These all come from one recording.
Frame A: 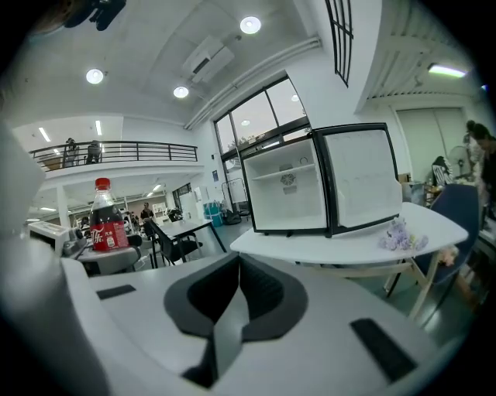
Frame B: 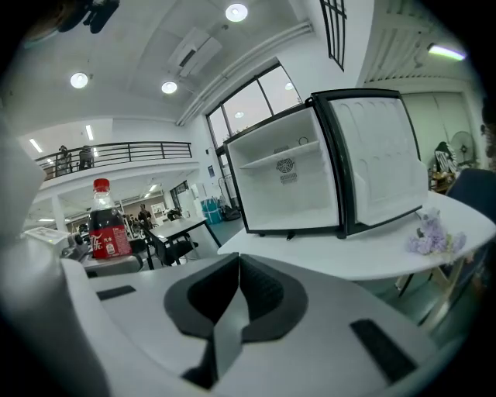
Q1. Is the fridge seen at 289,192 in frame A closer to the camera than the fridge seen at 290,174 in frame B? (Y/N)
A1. N

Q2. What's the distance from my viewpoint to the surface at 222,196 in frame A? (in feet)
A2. 15.5ft

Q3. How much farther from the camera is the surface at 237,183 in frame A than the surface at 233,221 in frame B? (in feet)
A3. 2.8ft

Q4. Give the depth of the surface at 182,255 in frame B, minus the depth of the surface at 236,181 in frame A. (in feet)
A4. -10.9ft

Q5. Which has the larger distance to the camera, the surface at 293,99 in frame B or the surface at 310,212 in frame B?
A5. The surface at 293,99 in frame B

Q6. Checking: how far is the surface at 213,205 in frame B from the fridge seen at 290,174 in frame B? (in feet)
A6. 11.9ft

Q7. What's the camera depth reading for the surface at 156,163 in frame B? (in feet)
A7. 11.7ft

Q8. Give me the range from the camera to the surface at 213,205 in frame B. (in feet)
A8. 12.9ft

